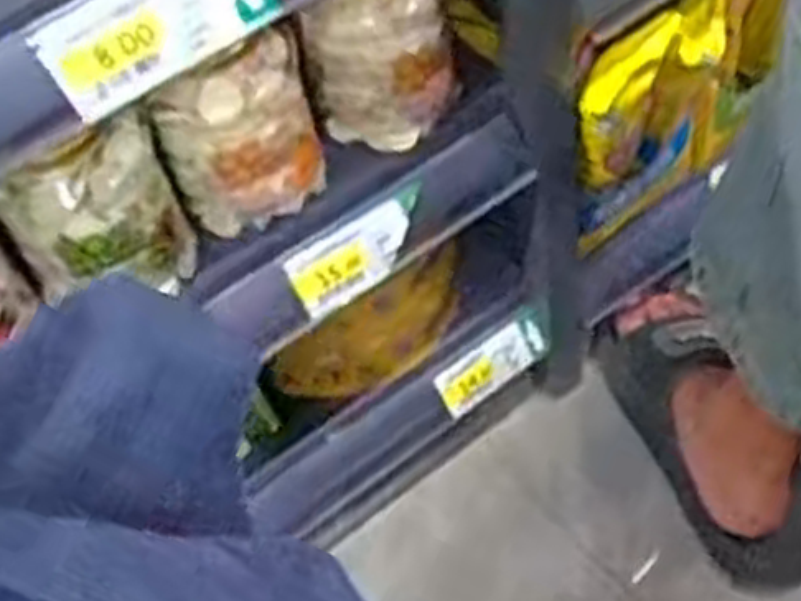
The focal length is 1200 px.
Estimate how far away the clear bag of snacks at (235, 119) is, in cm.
62.6
